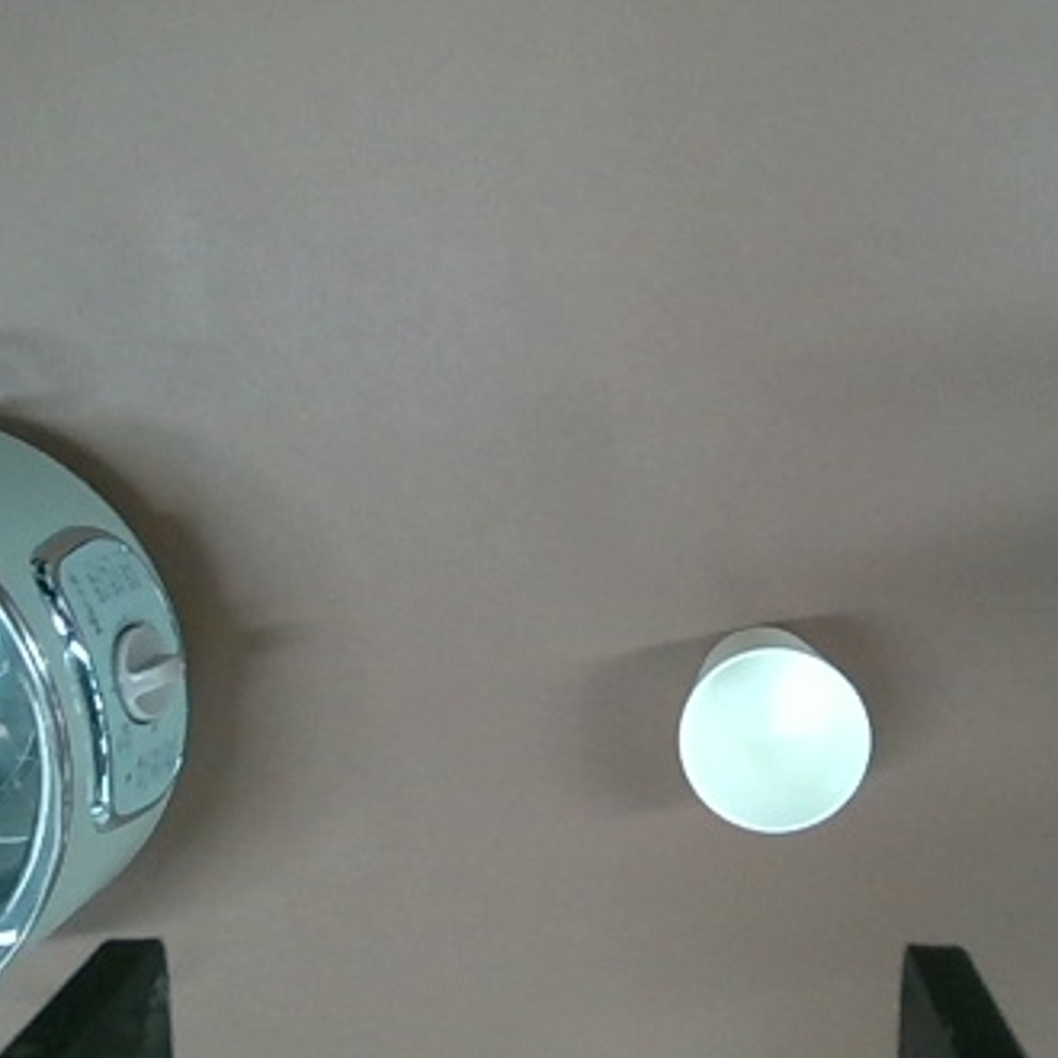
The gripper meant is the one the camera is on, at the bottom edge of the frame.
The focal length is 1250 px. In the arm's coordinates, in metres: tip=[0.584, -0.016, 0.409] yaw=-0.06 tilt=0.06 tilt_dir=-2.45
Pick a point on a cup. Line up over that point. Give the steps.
Cup: pixel (777, 735)
Going straight down, the gripper lands at: (630, 561)
Offset right in the picture ≈ 0.060 m
Offset up in the picture ≈ -0.060 m
Picture right, in the arm's axes = (cos(yaw), sin(yaw)) = (cos(-0.06), sin(-0.06)) = (0.998, -0.060)
Picture up, in the arm's axes = (-sin(yaw), cos(yaw)) = (0.060, 0.998)
Move = offset right × picture right + offset up × picture up = 0.060 × (0.998, -0.060) + (-0.060) × (0.060, 0.998) = (0.056, -0.063) m
Goal = tip + move = (0.584, -0.016) + (0.056, -0.063) = (0.640, -0.079) m
Distance to move = √(0.056² + (-0.063)²) = 0.084 m
Lined up before the move (within 0.02 m)? 0.084 ≥ 0.02, so no
